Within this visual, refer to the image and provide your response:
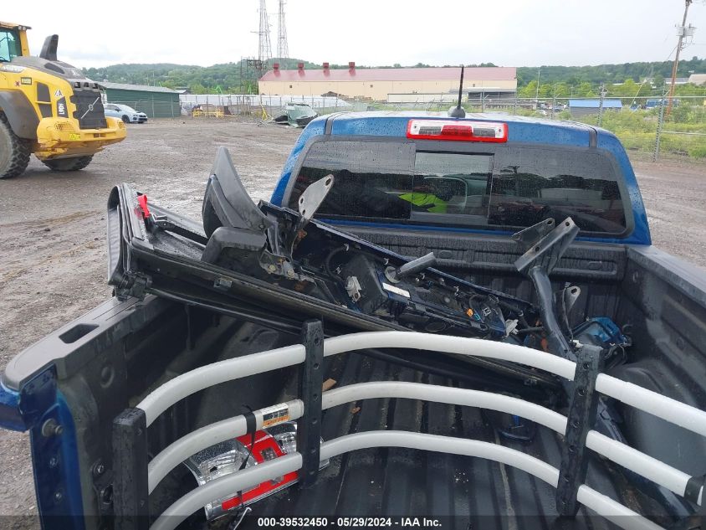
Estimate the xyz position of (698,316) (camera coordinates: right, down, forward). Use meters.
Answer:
(1.41, 0.21, 2.22)

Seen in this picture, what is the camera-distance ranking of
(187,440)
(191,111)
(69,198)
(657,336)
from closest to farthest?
1. (187,440)
2. (657,336)
3. (69,198)
4. (191,111)

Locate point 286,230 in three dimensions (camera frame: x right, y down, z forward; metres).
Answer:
(-0.32, -0.16, 2.59)

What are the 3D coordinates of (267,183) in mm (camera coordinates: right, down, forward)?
(-2219, -2100, 14072)

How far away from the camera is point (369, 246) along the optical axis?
2697mm

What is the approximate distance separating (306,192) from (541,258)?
1.30 metres

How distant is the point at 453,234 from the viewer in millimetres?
3177

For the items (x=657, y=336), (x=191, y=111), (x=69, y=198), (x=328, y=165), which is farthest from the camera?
(x=191, y=111)

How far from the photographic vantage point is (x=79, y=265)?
24.1ft

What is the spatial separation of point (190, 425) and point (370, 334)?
0.79 metres

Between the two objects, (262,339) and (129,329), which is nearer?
(129,329)

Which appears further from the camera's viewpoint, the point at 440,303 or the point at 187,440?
the point at 440,303

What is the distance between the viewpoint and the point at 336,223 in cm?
330

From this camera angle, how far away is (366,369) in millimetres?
3035

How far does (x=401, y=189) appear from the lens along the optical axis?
3.21 m

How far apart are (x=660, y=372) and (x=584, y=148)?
1.25m

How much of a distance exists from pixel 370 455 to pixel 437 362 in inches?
19.5

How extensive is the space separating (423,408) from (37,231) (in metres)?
8.60

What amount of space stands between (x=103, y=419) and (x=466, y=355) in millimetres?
1424

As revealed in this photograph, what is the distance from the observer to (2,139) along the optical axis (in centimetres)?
1246

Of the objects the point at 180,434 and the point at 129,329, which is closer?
the point at 129,329

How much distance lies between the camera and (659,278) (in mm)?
2573

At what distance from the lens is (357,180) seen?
321 centimetres
